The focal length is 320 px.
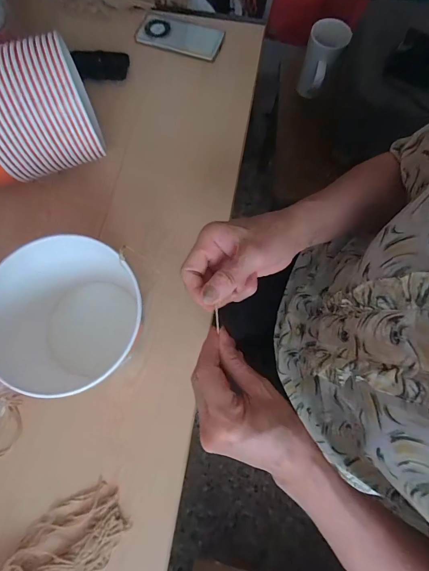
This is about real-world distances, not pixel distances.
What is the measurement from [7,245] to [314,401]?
1.570 ft

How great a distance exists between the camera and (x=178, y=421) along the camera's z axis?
570 millimetres

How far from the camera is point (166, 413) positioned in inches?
22.62

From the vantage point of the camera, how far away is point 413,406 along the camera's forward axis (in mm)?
256

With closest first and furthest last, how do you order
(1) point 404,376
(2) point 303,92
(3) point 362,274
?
(1) point 404,376
(3) point 362,274
(2) point 303,92

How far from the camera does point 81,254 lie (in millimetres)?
362

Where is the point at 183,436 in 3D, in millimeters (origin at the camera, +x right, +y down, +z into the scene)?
(-56, 256, 556)

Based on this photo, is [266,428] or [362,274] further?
[362,274]

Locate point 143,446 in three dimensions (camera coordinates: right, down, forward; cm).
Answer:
(-11.8, 25.8, 52.4)

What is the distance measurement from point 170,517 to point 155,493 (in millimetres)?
37

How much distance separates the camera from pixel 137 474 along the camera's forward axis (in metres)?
0.489

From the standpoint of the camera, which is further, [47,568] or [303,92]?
[303,92]

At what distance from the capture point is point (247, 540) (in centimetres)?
96.3

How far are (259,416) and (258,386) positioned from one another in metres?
0.027

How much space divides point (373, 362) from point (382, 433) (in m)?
0.056

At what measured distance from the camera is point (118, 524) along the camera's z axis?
0.385 m

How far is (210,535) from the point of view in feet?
3.138

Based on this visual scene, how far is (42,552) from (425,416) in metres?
0.426

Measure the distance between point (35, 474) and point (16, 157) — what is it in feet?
1.413

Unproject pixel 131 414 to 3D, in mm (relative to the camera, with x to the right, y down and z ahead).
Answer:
(-145, 220, 550)

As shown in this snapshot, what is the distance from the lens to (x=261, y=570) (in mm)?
938

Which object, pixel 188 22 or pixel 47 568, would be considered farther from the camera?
pixel 188 22

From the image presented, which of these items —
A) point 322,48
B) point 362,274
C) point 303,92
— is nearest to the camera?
point 362,274
